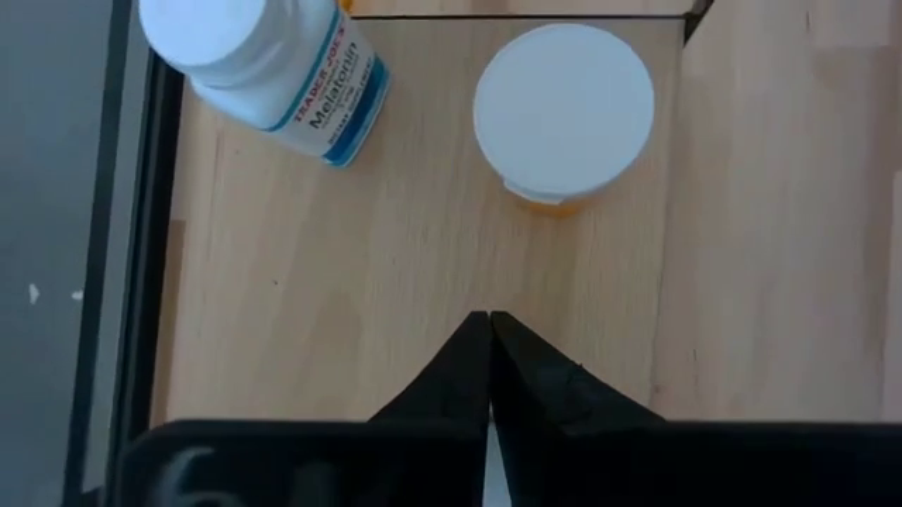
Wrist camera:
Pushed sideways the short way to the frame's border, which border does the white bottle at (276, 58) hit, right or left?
left
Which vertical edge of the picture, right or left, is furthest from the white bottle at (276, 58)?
right
